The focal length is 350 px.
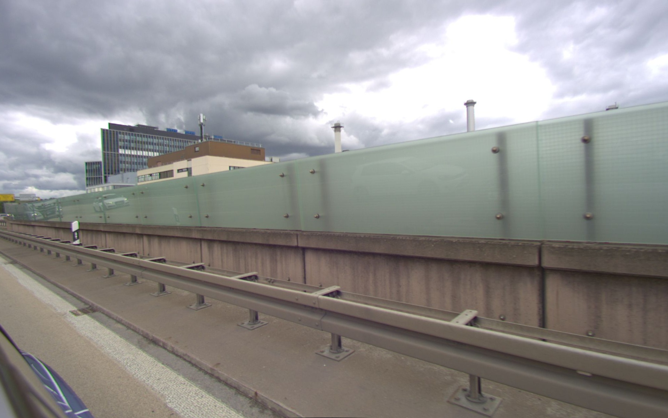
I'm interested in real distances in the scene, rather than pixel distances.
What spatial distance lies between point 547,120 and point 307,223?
309cm

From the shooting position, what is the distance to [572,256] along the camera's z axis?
109 inches

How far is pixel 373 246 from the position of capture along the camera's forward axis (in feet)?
13.1

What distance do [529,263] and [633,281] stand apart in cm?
69

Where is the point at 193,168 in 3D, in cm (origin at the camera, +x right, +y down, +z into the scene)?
(-3029, -868, 7779)

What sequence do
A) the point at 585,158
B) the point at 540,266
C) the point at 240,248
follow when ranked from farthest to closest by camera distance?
the point at 240,248 → the point at 540,266 → the point at 585,158

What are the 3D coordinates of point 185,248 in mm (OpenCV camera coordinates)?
(-3084, 855, 7452)

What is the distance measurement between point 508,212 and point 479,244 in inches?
16.1

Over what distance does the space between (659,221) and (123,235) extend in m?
11.2

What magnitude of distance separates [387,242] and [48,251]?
43.8 feet

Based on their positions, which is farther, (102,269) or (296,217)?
(102,269)

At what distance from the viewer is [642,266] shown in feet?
8.27

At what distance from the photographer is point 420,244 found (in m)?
3.66

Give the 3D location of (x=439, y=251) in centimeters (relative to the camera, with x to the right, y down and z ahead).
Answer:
(111, 43, 351)

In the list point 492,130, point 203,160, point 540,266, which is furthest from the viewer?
point 203,160

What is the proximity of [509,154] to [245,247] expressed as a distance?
14.0 ft

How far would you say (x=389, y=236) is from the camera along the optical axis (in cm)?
386

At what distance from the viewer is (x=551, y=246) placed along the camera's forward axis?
2904 mm

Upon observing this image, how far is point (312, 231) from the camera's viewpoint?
4784 millimetres

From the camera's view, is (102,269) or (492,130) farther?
(102,269)

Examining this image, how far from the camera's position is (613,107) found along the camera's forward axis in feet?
8.72

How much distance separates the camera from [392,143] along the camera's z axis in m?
3.88
